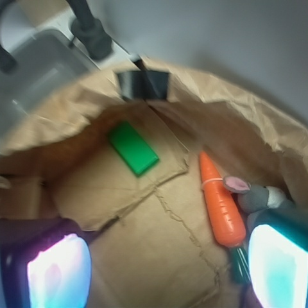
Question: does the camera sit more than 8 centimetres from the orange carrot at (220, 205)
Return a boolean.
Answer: true

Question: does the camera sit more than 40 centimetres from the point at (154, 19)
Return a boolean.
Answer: false

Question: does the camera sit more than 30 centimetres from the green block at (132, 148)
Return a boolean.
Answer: false

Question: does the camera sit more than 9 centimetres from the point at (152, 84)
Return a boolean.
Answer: true

